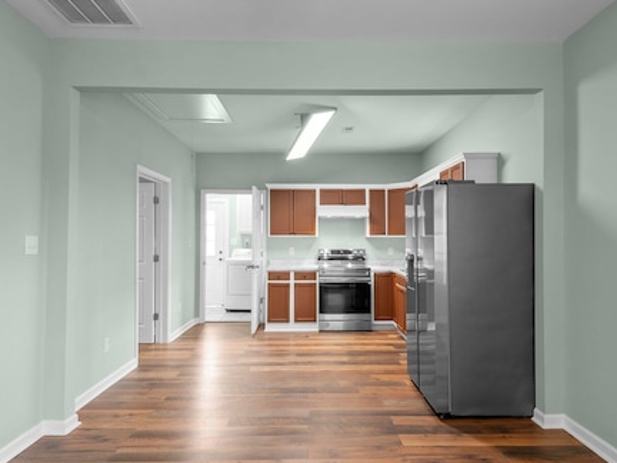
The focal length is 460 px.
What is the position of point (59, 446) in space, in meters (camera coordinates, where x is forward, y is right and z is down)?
(2.96, -1.58, 1.36)

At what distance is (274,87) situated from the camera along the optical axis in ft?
10.7

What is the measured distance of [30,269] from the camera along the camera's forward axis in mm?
3021

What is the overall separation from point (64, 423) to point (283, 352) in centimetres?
257

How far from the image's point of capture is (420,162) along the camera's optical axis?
7161 mm

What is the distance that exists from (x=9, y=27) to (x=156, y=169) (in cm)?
263

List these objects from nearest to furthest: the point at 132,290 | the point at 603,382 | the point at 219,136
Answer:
the point at 603,382 < the point at 132,290 < the point at 219,136

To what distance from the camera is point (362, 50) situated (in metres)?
3.26

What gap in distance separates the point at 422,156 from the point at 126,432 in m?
5.60

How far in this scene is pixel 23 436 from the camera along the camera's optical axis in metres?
2.93

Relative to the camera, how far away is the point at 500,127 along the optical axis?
413 cm

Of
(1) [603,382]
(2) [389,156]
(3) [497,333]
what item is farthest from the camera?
(2) [389,156]

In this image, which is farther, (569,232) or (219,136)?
(219,136)

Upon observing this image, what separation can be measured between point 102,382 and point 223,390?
3.47 ft

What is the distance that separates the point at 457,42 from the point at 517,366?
7.80 ft

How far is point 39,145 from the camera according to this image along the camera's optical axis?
3.12m

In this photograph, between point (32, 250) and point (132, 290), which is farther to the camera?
point (132, 290)

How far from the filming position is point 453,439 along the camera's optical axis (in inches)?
118

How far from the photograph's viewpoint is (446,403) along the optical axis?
331 cm

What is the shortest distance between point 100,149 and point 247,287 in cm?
455

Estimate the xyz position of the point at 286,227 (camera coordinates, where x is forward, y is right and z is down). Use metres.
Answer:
(7.00, -0.33, -0.06)

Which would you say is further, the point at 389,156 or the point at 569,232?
the point at 389,156

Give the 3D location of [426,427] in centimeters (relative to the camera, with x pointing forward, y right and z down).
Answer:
(318, 82, 136)
